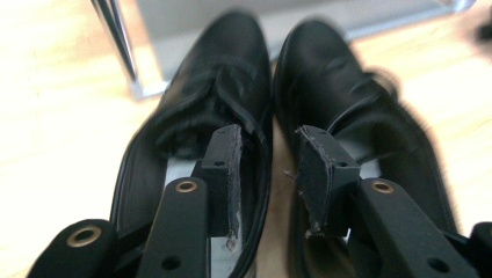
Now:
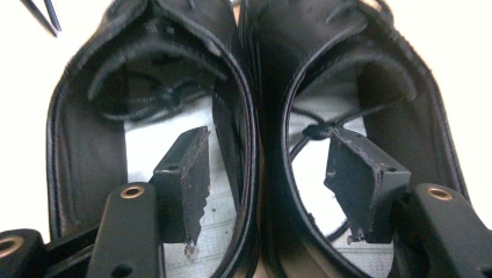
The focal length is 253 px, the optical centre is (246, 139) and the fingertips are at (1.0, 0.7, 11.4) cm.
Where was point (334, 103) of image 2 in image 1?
[356, 148]
